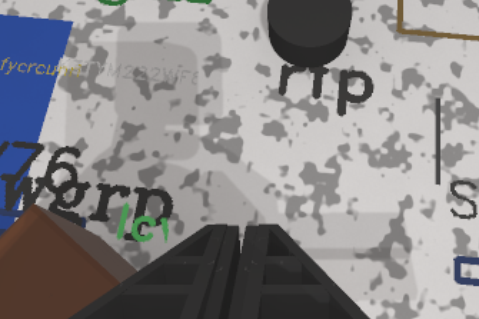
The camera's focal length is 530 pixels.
pointing line of jaws within 0.015 metres of the cap at (309, 20)
Return a boolean. -> false
pointing line of jaws within 0.034 metres of the cube at (6, 301)
Return a boolean. -> false
camera to the cube at (6, 301) distance pls
No need to be exact. -> The depth is 0.11 metres.
Quick one: depth of the cap at (309, 20)? No need to be exact. -> Estimated at 0.18 metres.
